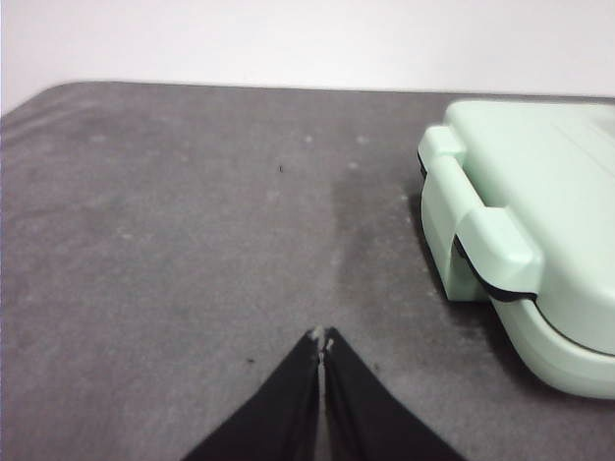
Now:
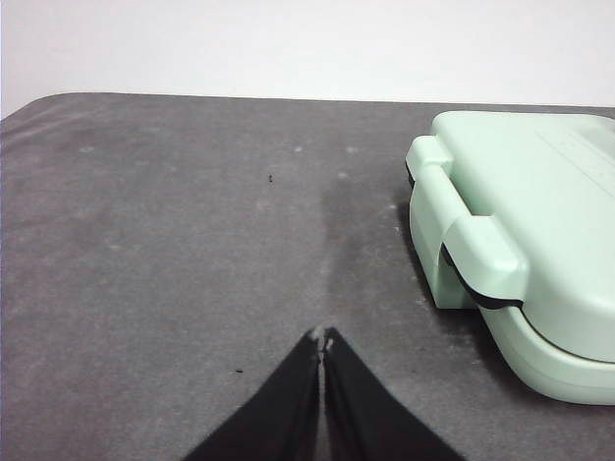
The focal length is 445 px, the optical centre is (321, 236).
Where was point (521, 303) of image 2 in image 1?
[535, 296]
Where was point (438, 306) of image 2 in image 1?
[450, 298]
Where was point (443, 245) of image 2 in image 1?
[456, 237]
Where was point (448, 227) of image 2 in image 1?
[461, 219]
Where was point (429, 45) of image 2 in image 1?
[442, 33]
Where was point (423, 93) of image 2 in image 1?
[436, 83]
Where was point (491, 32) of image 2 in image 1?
[506, 21]
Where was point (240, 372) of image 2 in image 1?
[251, 361]
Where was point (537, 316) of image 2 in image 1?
[552, 309]
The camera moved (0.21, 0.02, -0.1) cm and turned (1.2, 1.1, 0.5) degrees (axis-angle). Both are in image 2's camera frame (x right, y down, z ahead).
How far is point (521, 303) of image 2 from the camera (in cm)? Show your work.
Match in image 1: (535, 296)
Lens distortion: small
With the camera's turn undone = (535, 296) rotated by (-1.2, -1.1, -0.5) degrees = (526, 303)
Shift in x = 526 − 521 = 5 px, too small to triangulate
Depth by eye ≈ 22.0 cm
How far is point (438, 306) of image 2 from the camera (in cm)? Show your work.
Match in image 1: (450, 298)
Lens distortion: small
With the camera's turn undone = (450, 298) rotated by (-1.2, -1.1, -0.5) degrees = (442, 306)
Shift in x = 442 − 438 = 4 px, too small to triangulate
Depth by eye ≈ 29.8 cm
